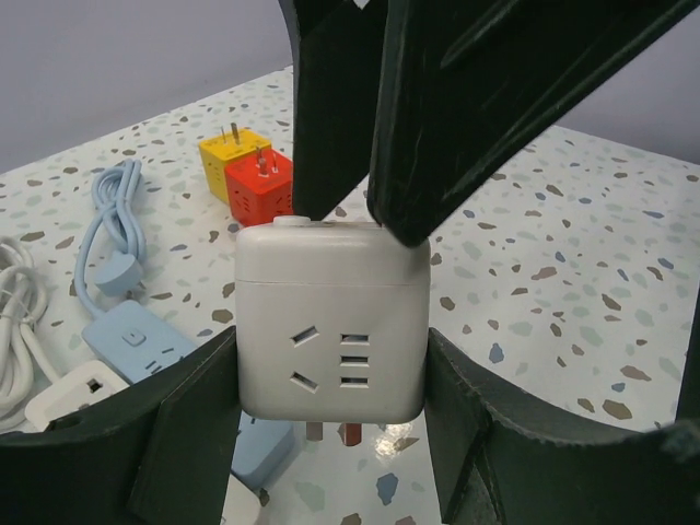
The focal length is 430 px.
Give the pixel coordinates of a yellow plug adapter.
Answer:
[233,154]

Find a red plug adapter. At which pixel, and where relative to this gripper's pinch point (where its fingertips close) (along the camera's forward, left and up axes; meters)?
(260, 185), offset (0.248, 0.081, 0.099)

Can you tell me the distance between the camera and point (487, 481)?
76 mm

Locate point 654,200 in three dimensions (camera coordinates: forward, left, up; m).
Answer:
(0.501, -0.354, 0.078)

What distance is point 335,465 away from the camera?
0.877ft

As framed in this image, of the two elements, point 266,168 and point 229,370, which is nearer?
point 229,370

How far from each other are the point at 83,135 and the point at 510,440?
700 millimetres

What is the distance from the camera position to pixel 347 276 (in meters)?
0.12

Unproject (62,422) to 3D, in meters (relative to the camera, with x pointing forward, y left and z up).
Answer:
(0.072, 0.050, -0.027)

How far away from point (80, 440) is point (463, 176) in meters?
0.08

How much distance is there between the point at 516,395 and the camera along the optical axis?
0.287ft

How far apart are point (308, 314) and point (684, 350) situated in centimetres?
35.8

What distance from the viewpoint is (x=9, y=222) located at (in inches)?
17.27

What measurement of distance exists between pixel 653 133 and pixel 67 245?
0.76 meters

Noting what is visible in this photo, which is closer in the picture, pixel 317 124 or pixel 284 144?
pixel 317 124

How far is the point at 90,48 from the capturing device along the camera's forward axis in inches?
21.93

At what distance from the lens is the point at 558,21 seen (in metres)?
0.09

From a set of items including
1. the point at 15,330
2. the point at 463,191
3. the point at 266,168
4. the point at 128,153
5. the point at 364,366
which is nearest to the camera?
the point at 463,191

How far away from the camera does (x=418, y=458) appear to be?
272mm
